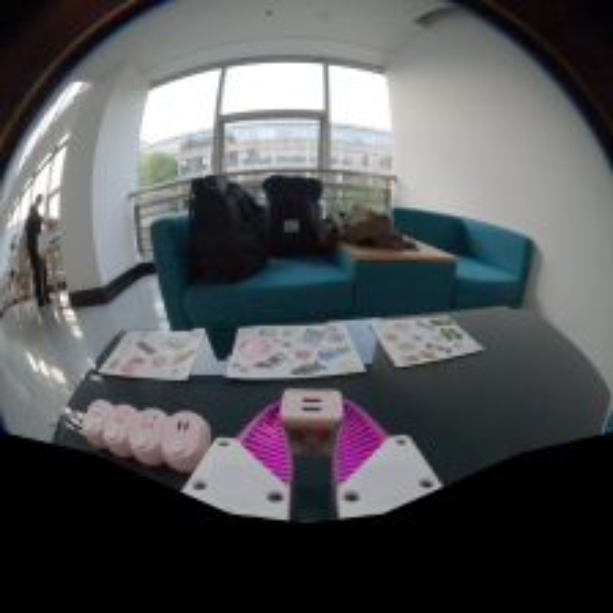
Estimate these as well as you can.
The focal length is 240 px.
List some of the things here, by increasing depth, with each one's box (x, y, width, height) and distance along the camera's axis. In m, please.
pink power strip: [82, 400, 129, 73], 0.186 m
white sticker sheet: [99, 331, 106, 49], 0.365 m
white sticker sheet: [227, 323, 140, 57], 0.408 m
white sticker sheet: [372, 315, 112, 52], 0.432 m
black backpack: [189, 175, 79, 110], 0.731 m
brown jacket: [317, 205, 99, 44], 0.852 m
black backpack: [263, 175, 60, 80], 1.073 m
teal sofa: [151, 208, 380, 123], 1.109 m

